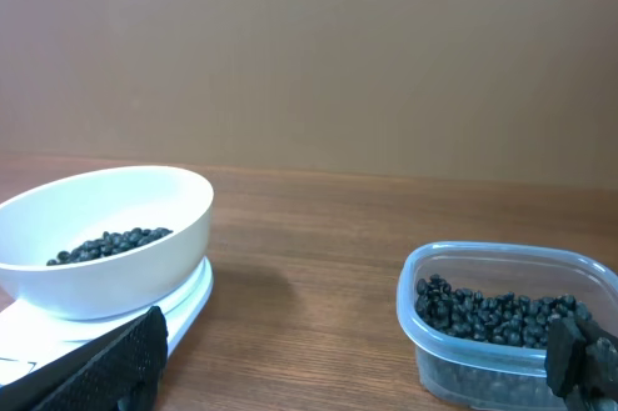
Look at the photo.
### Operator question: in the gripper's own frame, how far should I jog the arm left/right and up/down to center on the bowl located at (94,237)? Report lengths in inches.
It's 10.2 inches to the left and 5.2 inches down.

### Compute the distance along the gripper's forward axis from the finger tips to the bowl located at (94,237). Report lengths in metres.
About 0.255 metres along the axis.

